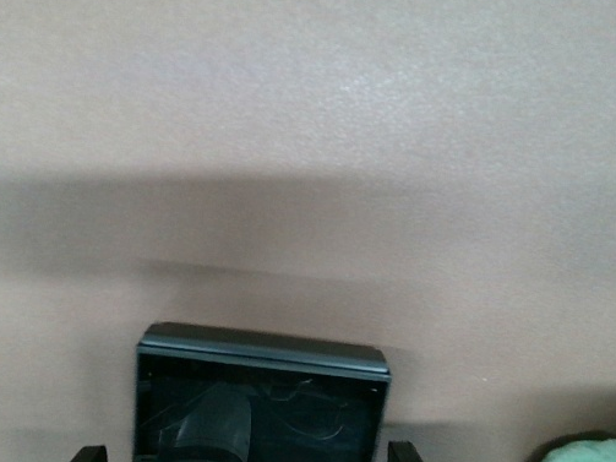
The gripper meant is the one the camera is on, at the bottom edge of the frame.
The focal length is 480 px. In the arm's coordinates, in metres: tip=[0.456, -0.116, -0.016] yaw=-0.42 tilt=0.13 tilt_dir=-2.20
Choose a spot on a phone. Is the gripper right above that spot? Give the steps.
Phone: at (259, 457)
Spot straight below the gripper: (248, 452)
Error right in the picture: about 0.006 m
Error up in the picture: about 0.015 m
Picture right, in the arm's axes = (cos(yaw), sin(yaw)) = (cos(-0.42), sin(-0.42)) = (0.913, -0.408)
Picture up, in the arm's axes = (-sin(yaw), cos(yaw)) = (0.408, 0.913)
Move = error right * picture right + error up * picture up = 0.006 * (0.913, -0.408) + 0.015 * (0.408, 0.913) = (0.012, 0.011) m
Goal = tip + move = (0.456, -0.116) + (0.012, 0.011) = (0.468, -0.105) m
Distance to move = sqrt(0.012^2 + 0.011^2) = 0.016 m
Lined up (within 0.02 m)? 0.016 < 0.02, so yes
